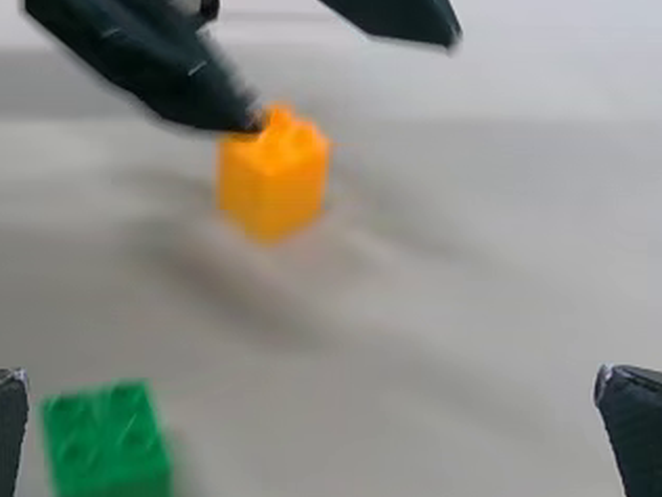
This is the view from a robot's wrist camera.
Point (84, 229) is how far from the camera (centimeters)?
30

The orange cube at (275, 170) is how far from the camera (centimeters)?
29

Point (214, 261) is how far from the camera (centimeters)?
30

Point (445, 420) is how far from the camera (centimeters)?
26

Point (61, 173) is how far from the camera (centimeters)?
33

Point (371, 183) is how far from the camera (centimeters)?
35

